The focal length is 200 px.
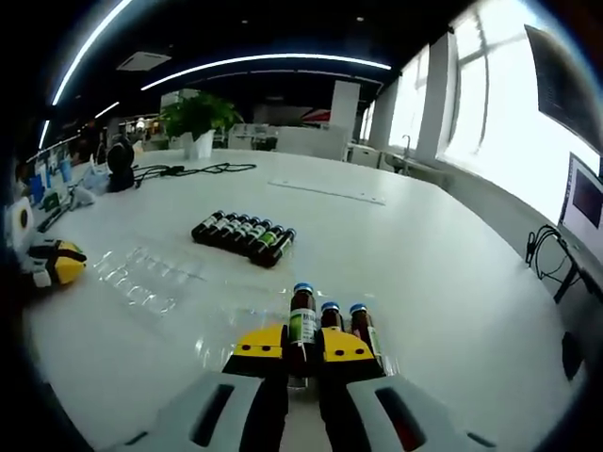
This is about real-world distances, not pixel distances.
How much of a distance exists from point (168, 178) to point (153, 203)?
211 mm

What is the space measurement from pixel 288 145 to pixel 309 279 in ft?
4.308

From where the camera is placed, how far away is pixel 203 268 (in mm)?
197

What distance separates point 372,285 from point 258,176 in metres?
0.458

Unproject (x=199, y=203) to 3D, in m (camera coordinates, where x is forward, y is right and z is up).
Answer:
(0.345, -0.216, 0.055)

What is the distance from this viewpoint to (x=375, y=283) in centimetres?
21.3

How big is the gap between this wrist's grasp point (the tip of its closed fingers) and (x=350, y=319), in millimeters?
52

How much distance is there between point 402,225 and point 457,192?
150.0 centimetres

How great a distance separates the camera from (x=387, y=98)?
4.176 metres

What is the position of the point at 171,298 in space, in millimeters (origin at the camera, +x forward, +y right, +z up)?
(150, -133, -65)

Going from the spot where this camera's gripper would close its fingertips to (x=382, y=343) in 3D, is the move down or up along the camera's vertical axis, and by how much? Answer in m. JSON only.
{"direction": "down", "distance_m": 0.040}

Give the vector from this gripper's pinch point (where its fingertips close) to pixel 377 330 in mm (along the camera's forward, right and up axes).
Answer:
(28, 49, -34)

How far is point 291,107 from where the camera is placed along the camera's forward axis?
519.3cm

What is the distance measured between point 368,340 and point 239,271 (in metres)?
0.148

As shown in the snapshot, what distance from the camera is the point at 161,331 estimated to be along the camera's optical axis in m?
0.117

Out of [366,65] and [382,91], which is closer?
[366,65]

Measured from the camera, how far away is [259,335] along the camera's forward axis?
0.286 feet

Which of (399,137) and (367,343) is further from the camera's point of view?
(399,137)

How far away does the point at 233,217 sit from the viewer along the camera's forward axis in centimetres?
27.9

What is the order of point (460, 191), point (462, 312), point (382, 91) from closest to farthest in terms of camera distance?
point (462, 312), point (460, 191), point (382, 91)

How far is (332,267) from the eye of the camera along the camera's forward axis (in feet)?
0.756

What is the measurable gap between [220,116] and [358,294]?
85.8cm

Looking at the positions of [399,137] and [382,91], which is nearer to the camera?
[399,137]

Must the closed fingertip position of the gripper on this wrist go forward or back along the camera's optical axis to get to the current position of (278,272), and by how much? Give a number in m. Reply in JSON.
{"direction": "forward", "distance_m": 0.084}

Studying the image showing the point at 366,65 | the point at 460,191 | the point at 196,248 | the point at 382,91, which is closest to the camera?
the point at 196,248

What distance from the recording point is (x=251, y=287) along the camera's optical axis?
7.32 inches

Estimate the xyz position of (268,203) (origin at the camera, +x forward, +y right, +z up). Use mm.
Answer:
(378, -79, 54)
